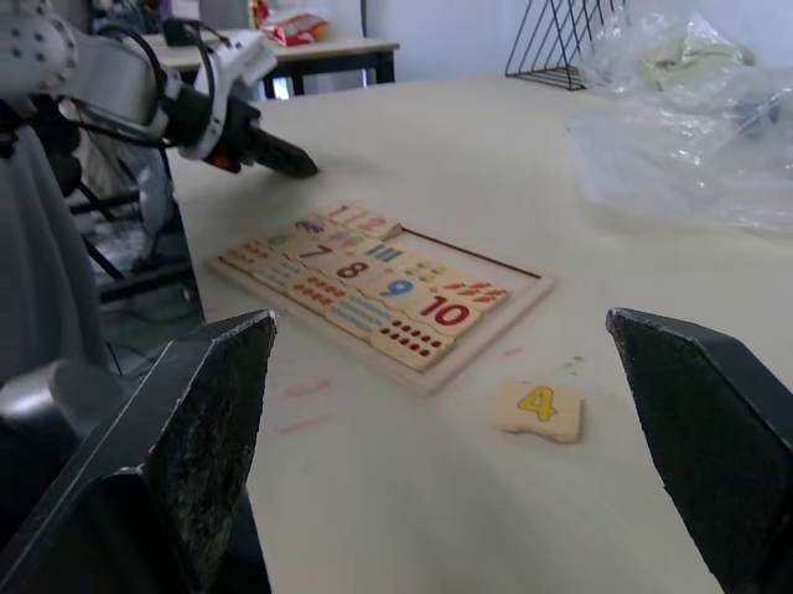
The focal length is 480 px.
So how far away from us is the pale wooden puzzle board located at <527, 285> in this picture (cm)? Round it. Estimated at 29cm.
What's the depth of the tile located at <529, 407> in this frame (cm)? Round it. Approximately 21cm.
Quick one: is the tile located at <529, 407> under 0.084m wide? yes
